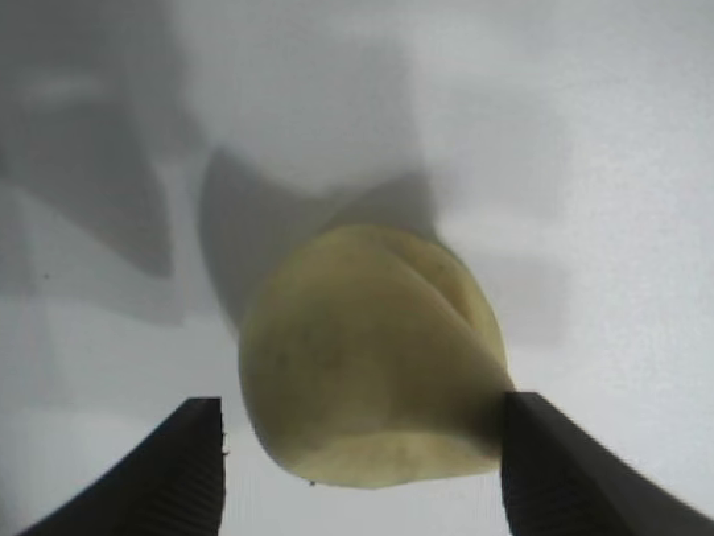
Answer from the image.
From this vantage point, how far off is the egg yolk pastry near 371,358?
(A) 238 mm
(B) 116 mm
(B)
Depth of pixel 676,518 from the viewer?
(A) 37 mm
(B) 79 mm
(B)
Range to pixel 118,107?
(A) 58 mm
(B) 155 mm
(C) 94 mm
(B)
